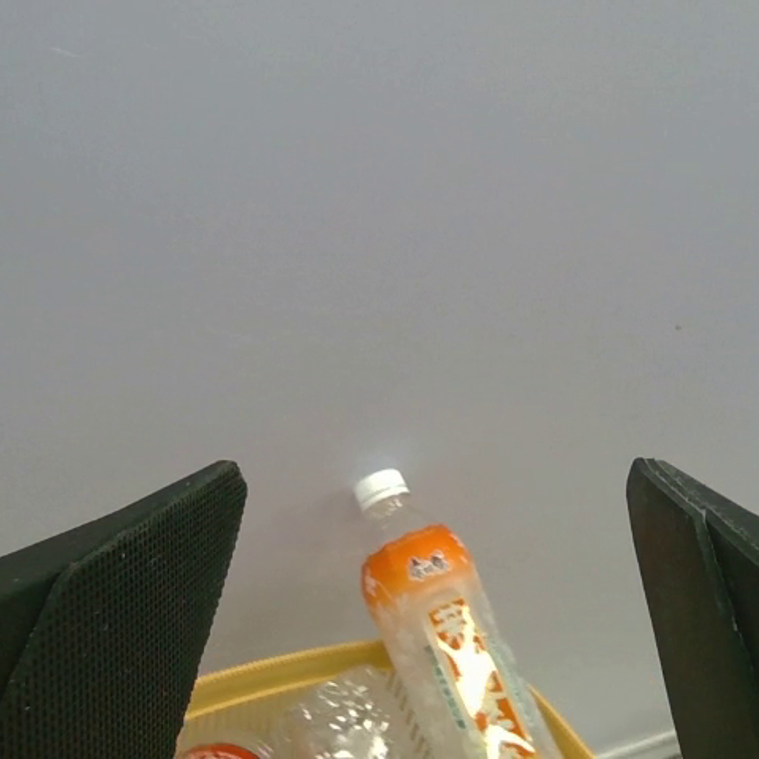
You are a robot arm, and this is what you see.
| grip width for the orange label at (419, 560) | 30 millimetres |
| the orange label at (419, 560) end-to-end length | 58 millimetres |
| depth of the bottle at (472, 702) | 337 millimetres |
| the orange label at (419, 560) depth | 362 millimetres |
